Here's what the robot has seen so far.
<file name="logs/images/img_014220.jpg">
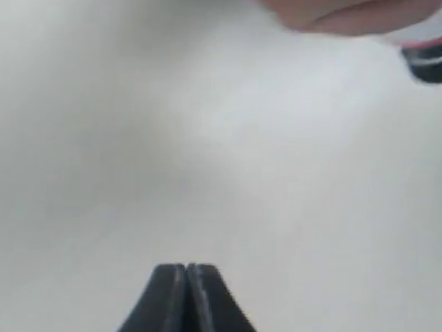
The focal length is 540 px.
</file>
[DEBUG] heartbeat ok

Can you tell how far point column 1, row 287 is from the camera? 26.6 cm
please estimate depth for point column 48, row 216 28.2 cm
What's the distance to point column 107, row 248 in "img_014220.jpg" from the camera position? 29.4 cm
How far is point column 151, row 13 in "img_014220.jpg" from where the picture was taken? 33.5 cm
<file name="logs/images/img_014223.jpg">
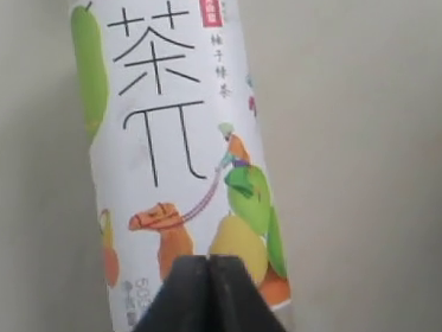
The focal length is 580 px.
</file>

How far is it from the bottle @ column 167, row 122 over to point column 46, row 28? 10.1 cm
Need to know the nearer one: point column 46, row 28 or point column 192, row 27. point column 192, row 27
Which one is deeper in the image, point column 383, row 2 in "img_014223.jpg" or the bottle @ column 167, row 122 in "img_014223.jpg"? point column 383, row 2 in "img_014223.jpg"
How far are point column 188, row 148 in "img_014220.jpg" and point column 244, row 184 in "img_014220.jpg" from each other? 4.4 cm
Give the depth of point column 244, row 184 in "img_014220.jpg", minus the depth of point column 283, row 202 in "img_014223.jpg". 9.5 cm
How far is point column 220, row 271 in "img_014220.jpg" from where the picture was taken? 32.3 cm
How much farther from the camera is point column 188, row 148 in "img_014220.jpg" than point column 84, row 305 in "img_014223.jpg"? 8.4 cm
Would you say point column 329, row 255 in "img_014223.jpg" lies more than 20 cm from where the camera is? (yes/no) yes
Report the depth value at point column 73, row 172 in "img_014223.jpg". 25.0 cm
